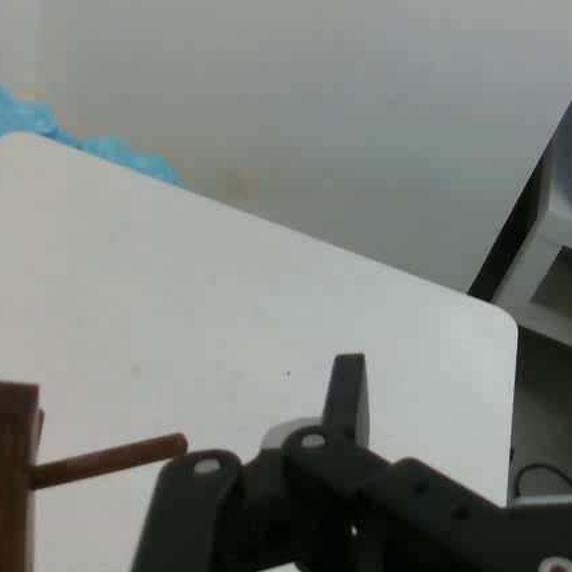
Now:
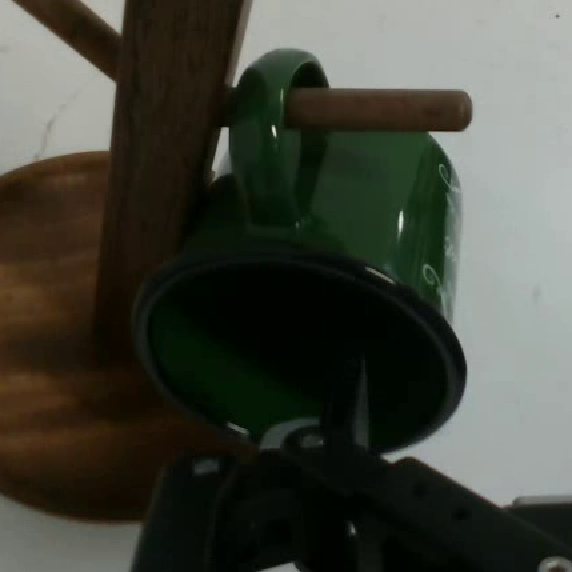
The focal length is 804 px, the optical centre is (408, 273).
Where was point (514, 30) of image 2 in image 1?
[255, 396]
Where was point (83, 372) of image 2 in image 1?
out of view
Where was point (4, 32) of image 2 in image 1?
out of view
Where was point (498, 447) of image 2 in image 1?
out of view
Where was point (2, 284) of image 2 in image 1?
out of view
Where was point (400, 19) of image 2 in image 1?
[169, 418]
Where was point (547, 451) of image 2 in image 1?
out of view
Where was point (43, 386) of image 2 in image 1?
out of view
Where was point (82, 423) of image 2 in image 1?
out of view
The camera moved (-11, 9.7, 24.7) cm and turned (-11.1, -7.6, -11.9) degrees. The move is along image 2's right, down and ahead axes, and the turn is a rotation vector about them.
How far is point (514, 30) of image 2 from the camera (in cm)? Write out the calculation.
Same point in image 1: (255, 396)
Lens distortion: small
With the camera's turn undone = (255, 396) rotated by (11.1, 7.6, 11.9) degrees = (358, 217)
Shift in y = 217 - 30 = 187 px
Pixels from centre = 217 - 273 = -56 px
Depth = (focal length × move down - pixels from centre × move ahead) / shift = (804 × 9.7 - (-56) × 24.7) / 187 = (7798.8 - (-1383.2)) / 187 = 9182 / 187 = 49.1 cm
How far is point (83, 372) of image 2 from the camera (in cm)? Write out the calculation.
Same point in image 1: out of view, so can't triangulate
Depth by eye ≈ 27.0 cm
